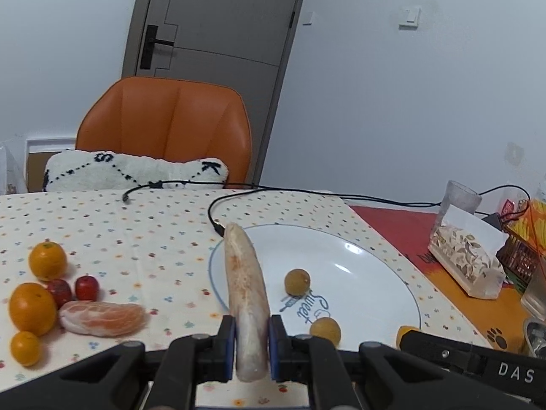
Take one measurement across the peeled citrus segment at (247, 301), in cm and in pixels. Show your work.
Real size ≈ 1.9 cm
Edges: (228, 304), (268, 299)
Size in pixels = √((268 - 228)² + (304 - 299)²) = 40 px
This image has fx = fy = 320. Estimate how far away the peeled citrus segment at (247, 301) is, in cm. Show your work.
Distance from the camera = focal length × real size / size in pixels = 320 × 1.9 / 40 = 15.2 cm
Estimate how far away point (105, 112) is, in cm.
70.3
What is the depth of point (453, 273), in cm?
42.7
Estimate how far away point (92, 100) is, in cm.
128.4
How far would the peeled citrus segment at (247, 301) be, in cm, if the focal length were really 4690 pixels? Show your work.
Distance from the camera = focal length × real size / size in pixels = 4690 × 1.9 / 40 = 222.8 cm
